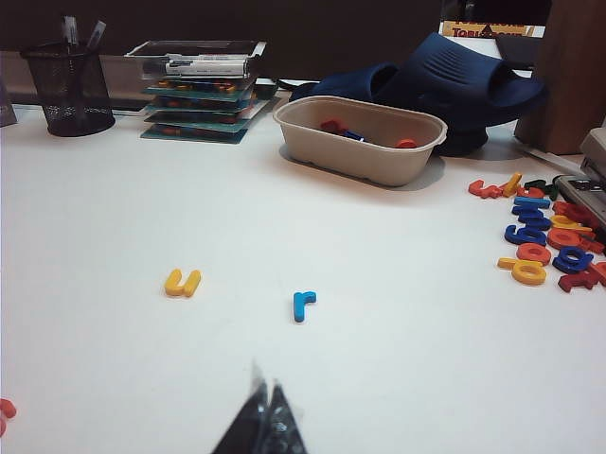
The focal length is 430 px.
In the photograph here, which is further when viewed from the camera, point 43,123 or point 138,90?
point 138,90

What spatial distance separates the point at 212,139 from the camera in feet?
1.81

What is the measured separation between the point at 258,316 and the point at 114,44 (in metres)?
0.63

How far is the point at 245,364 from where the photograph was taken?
0.864 ft

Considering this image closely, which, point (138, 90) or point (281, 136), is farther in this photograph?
point (138, 90)

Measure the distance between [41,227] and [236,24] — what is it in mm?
442

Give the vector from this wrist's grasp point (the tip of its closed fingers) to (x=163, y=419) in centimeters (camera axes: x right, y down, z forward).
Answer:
(-6.9, 6.7, 13.7)

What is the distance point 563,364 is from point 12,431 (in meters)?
0.32

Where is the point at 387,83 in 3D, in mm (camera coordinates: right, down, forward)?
(94, -168, 511)

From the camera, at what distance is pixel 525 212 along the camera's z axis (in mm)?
407

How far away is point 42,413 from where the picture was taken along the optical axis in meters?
0.23

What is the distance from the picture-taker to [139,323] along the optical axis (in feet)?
0.95

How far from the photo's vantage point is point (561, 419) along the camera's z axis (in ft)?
0.77

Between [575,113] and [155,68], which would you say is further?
[155,68]

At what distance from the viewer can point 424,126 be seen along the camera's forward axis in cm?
48.4

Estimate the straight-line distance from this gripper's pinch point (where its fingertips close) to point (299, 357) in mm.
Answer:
179

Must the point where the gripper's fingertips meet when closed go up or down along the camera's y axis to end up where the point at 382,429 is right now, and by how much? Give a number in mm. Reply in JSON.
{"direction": "down", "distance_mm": 71}

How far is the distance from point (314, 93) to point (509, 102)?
0.24 metres

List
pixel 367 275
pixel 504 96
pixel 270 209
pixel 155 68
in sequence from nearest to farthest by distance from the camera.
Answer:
pixel 367 275
pixel 270 209
pixel 504 96
pixel 155 68

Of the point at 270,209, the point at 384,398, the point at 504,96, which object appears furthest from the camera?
the point at 504,96

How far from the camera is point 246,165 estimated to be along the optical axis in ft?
1.61

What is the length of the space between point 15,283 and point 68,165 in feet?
0.67

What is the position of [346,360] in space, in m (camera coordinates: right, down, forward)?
(0.023, 0.084, 0.266)

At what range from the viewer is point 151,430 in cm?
22.8

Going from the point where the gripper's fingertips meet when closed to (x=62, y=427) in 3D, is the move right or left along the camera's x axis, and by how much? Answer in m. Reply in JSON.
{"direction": "left", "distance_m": 0.122}

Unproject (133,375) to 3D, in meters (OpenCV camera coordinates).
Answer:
(-0.103, 0.089, 0.257)

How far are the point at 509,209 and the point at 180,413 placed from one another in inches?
13.39
